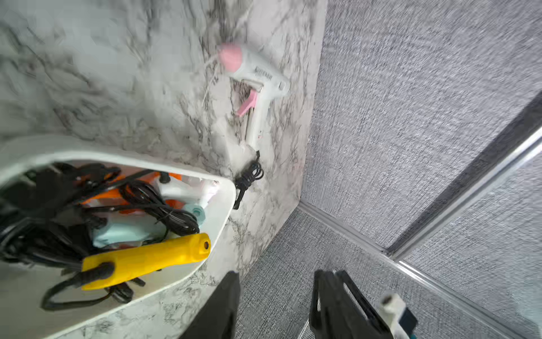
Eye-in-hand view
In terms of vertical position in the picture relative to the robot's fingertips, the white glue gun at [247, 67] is further up.
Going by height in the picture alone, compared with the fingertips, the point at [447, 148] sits higher.
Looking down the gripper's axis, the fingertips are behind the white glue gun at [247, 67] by 217 millimeters.
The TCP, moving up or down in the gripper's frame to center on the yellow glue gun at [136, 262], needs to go 43 millimeters down.
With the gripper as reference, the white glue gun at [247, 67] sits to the left.
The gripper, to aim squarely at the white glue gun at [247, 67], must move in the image up.
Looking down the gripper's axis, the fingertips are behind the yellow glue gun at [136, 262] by 45 millimeters.
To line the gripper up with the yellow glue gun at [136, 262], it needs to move 115 millimeters to the left.
